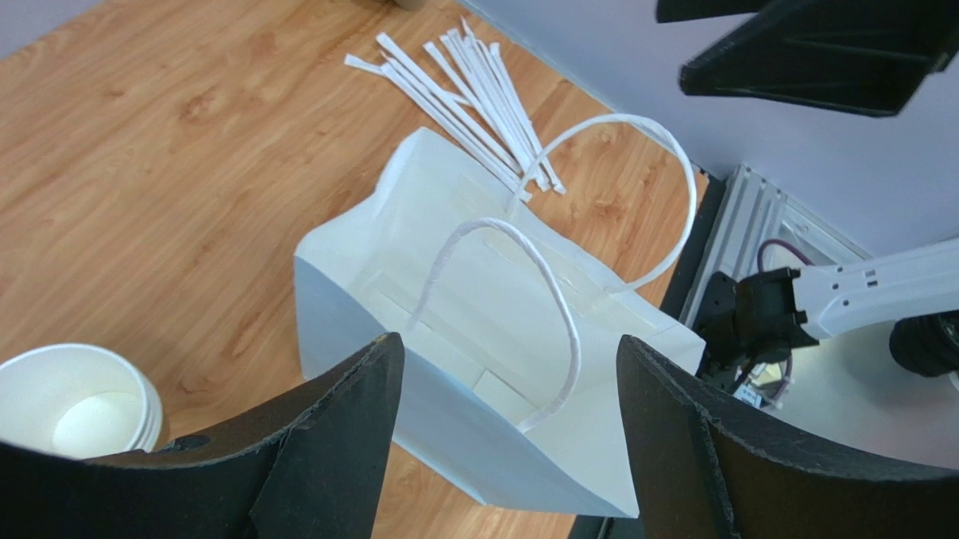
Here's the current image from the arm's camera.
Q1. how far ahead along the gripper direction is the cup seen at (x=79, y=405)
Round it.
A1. About 6 centimetres, forward only.

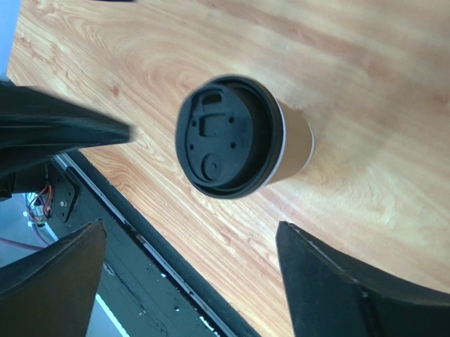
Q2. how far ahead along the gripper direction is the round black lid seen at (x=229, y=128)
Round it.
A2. About 10 centimetres, forward only.

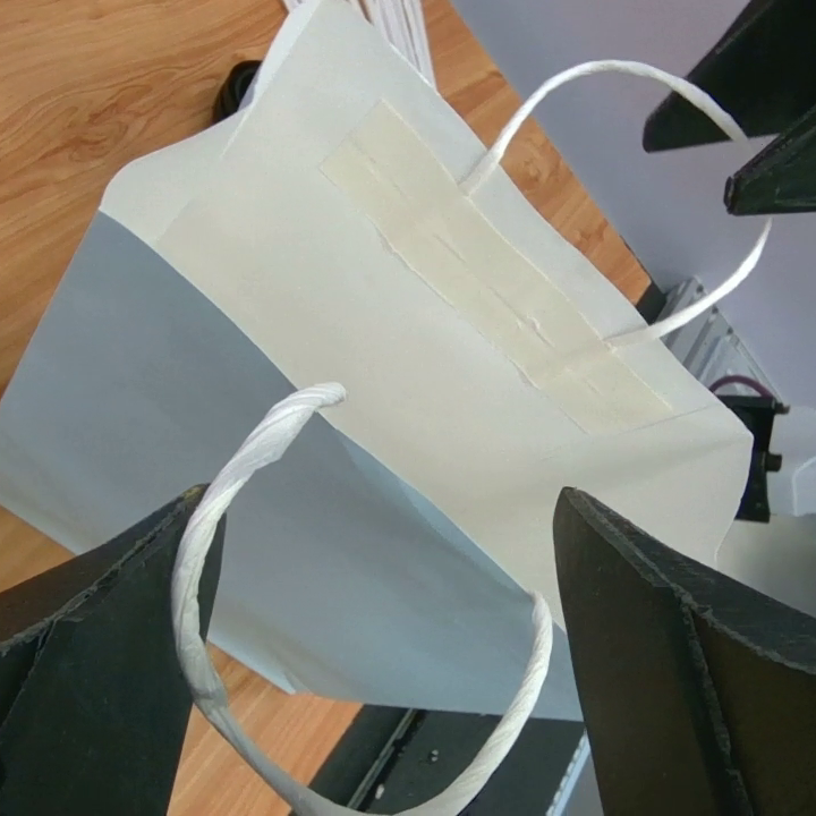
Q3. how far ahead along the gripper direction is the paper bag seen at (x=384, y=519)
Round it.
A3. About 2 centimetres, forward only.

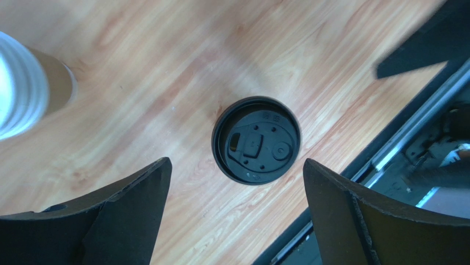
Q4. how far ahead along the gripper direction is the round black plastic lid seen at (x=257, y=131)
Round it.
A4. About 6 centimetres, forward only.

